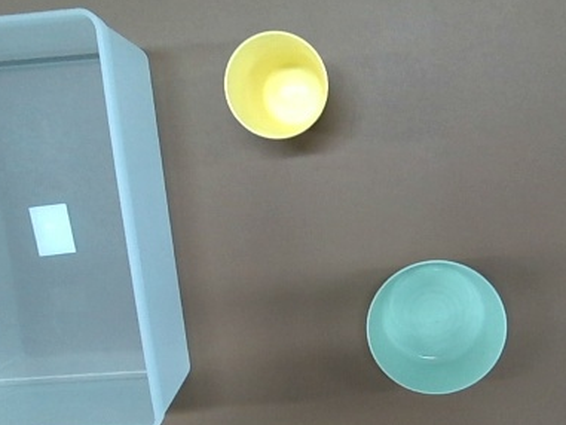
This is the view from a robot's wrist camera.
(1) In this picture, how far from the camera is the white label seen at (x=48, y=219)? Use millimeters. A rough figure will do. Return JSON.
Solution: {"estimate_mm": 532}
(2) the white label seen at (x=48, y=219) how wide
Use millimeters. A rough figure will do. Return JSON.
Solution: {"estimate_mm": 34}
